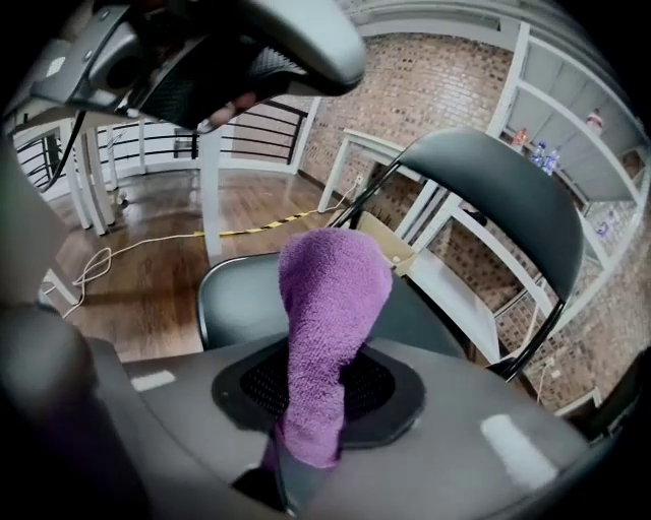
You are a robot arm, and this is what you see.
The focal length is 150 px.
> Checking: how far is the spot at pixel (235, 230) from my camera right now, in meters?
0.87 meters
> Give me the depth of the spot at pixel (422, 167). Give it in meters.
0.25 meters
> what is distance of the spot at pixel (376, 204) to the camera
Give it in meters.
1.56 meters
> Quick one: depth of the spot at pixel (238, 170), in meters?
1.70 meters
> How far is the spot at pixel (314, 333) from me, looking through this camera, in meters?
0.06 meters
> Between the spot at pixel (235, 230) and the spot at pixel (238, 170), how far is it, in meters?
1.39 meters
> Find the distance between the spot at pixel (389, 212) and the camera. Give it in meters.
1.48 meters
